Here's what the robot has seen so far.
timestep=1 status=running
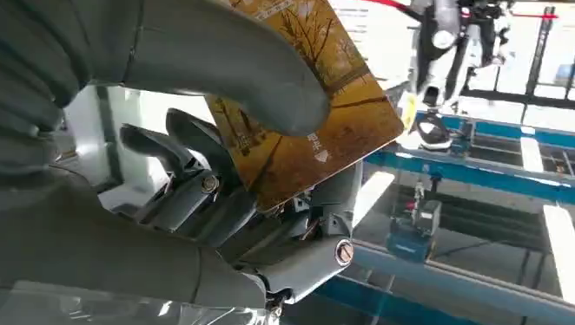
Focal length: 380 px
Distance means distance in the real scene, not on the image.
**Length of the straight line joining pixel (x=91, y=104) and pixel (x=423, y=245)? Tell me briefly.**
The distance is about 328 centimetres.

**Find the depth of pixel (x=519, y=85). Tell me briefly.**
684 centimetres or so.

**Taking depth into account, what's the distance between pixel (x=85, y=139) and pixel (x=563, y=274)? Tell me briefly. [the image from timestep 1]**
Estimated: 437 centimetres.

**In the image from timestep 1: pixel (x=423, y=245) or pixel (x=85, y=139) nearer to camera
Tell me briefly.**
Pixel (x=423, y=245) is closer.

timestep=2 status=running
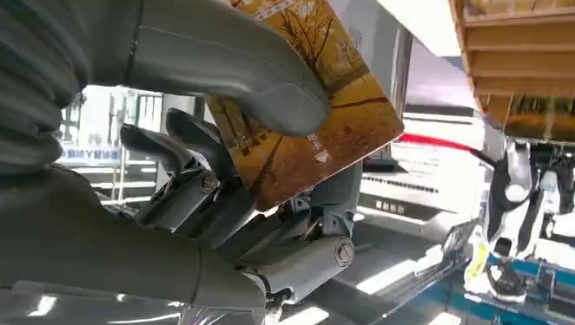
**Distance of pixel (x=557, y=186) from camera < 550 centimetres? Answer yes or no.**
Yes

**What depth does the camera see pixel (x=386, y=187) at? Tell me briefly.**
Roughly 813 centimetres from the viewpoint.

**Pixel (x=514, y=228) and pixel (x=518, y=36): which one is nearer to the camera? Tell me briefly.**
That's pixel (x=518, y=36).

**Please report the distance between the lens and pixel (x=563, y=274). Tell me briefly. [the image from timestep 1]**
Maybe 243 centimetres.

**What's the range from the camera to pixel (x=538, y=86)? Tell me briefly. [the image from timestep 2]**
25 centimetres, roughly.

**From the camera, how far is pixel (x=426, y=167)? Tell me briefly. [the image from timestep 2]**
That's 760 centimetres.

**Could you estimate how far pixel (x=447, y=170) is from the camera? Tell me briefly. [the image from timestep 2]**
The camera is 733 centimetres from pixel (x=447, y=170).

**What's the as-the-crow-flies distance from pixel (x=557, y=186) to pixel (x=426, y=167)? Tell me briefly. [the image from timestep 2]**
They're about 399 centimetres apart.

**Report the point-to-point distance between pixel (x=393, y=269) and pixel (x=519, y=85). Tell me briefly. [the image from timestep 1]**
Roughly 606 centimetres in a straight line.

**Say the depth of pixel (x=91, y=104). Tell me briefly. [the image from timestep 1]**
377 centimetres or so.

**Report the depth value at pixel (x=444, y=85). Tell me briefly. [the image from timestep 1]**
That's 182 centimetres.

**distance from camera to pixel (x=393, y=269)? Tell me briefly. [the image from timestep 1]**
Roughly 260 centimetres.

